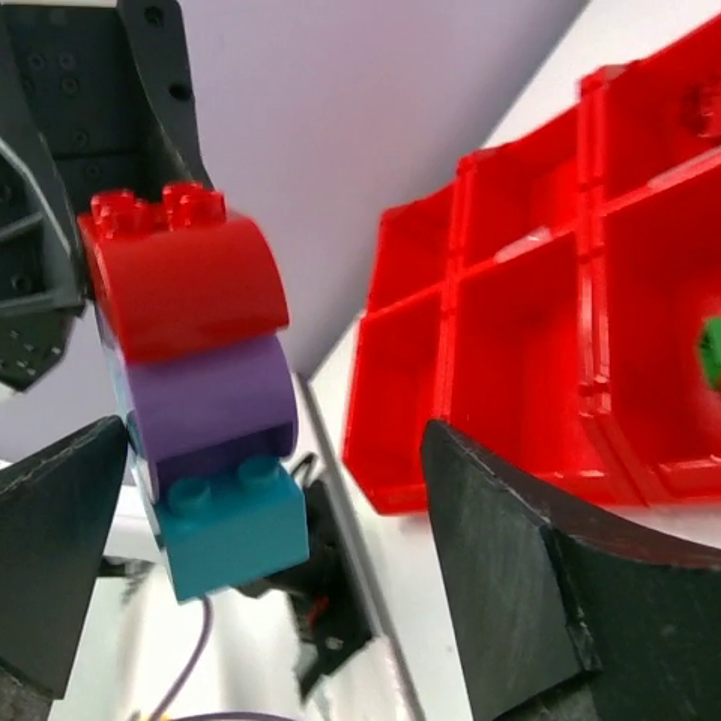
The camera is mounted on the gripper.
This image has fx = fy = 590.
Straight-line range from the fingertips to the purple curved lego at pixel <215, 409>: 39 millimetres.
